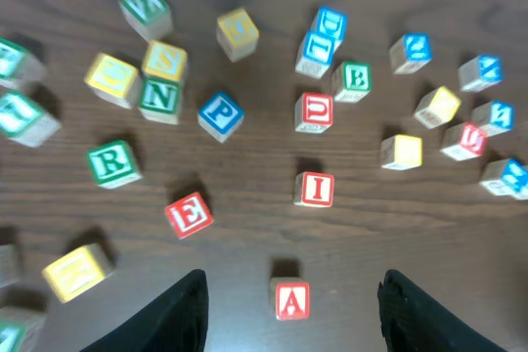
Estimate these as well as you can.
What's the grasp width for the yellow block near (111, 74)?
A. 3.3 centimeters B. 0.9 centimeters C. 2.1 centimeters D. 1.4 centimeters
A
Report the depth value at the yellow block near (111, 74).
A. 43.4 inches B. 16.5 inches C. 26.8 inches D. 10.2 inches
D
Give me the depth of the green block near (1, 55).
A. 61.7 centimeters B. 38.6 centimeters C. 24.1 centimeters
C
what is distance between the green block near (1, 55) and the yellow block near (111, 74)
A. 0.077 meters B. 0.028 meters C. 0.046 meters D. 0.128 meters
A
